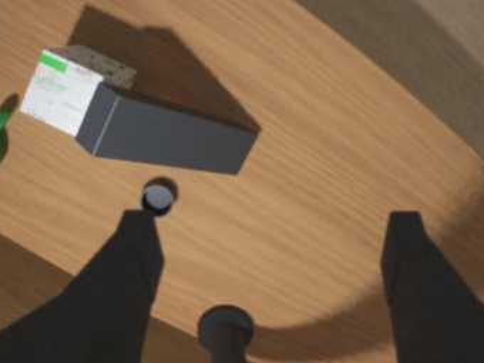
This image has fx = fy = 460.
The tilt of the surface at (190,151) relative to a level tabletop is 45 deg.
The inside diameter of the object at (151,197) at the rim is 4 cm.
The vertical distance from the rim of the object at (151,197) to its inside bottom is 3 cm.
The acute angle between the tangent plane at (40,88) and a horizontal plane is 0 deg.
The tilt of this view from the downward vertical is 19 deg.
